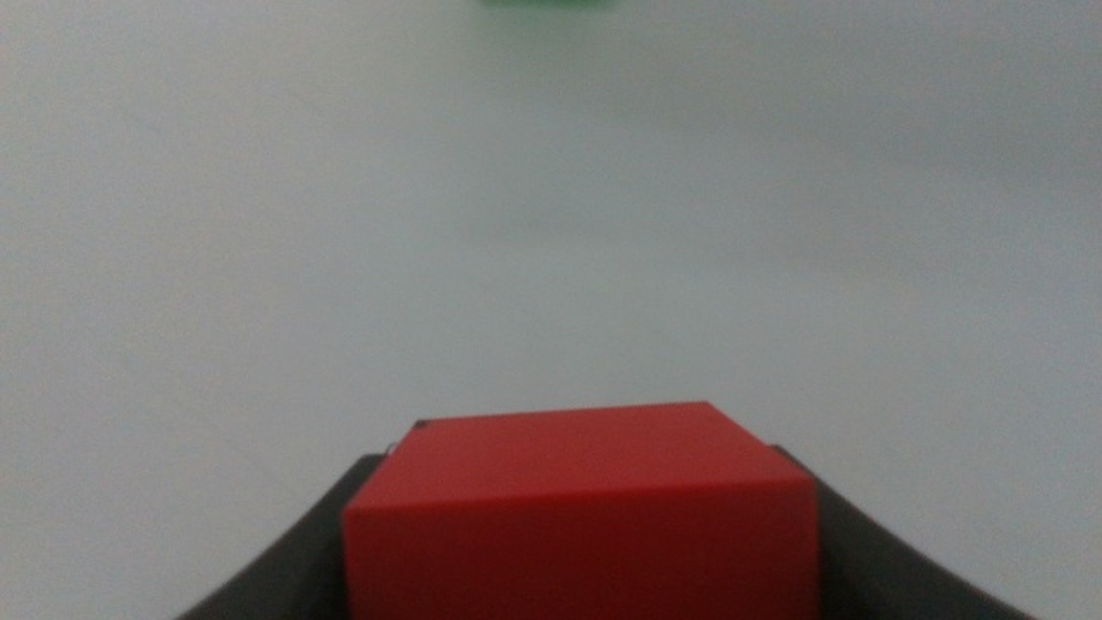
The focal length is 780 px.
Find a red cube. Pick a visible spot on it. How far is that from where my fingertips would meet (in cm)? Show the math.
Where the fingertips would meet: pixel (576, 513), depth ≈ 11.9 cm
Red cube: pixel (625, 514), depth ≈ 9.5 cm
Forward = object depth − fingertip depth = 9.5 − 11.9 = -2.4 cm
Right of the fingertips ≈ 0.5 cm
Down from the fingertips ≈ -0.6 cm
Straight-line distance = √(forward² + right² + down²) = √((-2.4)² + 0.5² + (-0.6)²) = 2.5 cm
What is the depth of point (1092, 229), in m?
0.297
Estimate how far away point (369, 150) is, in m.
0.263
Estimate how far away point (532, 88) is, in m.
0.275
